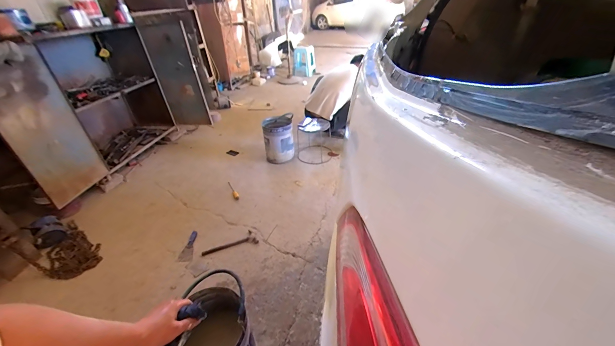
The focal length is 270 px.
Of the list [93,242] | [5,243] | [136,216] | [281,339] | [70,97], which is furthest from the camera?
[70,97]

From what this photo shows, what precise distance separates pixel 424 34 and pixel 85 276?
211.4 cm

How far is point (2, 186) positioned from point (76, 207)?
0.472 m

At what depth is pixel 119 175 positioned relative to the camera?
2343 millimetres

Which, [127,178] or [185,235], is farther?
[127,178]

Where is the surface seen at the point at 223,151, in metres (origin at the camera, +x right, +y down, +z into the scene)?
(-0.841, -0.212, 2.676)

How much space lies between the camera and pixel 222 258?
156.8 cm

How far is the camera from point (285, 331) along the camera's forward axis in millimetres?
1210

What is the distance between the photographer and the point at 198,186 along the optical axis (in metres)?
2.169

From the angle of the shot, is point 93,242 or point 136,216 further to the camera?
point 136,216

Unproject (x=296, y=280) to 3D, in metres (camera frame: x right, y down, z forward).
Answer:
(-0.059, 0.564, 1.399)

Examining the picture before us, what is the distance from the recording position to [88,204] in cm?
204.6

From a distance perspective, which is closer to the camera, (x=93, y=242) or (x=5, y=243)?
(x=5, y=243)

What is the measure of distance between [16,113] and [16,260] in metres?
0.817

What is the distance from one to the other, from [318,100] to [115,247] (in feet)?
6.969

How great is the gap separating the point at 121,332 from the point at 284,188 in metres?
1.681

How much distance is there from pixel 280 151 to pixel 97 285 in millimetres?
1537

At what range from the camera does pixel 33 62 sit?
164.1cm

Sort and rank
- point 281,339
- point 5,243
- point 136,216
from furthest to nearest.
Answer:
point 136,216
point 5,243
point 281,339

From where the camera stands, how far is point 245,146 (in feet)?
8.992

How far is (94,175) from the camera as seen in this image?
202.9 centimetres

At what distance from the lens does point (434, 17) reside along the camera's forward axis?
104.6 centimetres

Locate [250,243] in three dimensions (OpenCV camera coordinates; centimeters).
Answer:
(-35.6, 43.7, 165.3)
